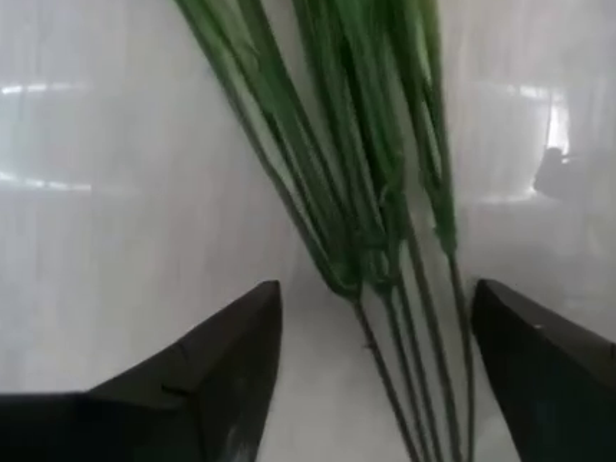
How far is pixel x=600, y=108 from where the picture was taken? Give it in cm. ~8.8 cm.
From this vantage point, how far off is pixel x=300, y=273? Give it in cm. ~9.6 cm.
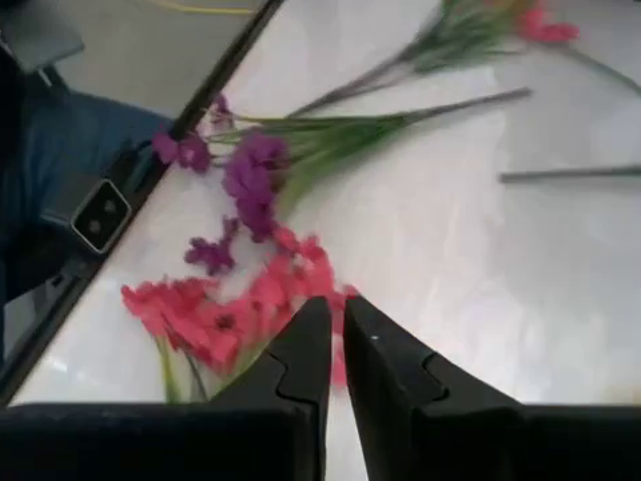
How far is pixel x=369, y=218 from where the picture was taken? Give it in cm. ~33.1 cm.
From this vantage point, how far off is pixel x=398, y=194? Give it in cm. ~34.1 cm.
